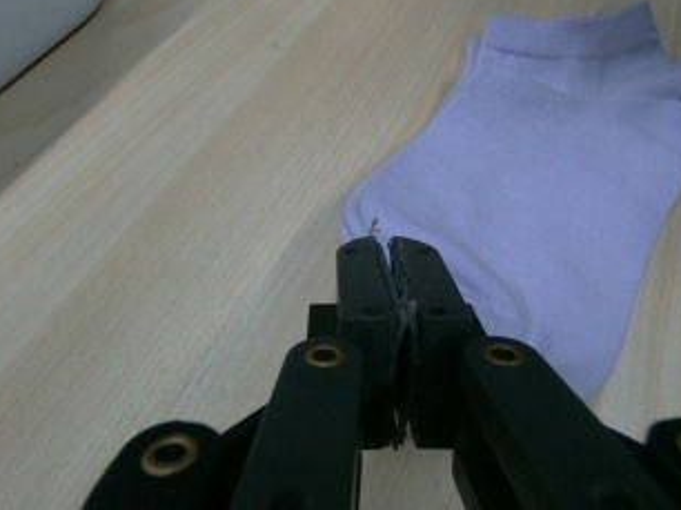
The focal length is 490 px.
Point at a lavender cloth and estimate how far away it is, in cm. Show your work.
Position in the image: (537, 181)
Edges: (452, 93), (660, 230)
Apparent size = √((660 - 452)² + (230 - 93)²) = 249 px
True size ≈ 8.6 cm
Distance = focal length · true size / apparent size = 490 · 8.6 / 249 = 16.9 cm
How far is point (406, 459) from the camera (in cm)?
11.9
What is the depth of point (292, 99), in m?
0.179
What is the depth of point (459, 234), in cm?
14.5
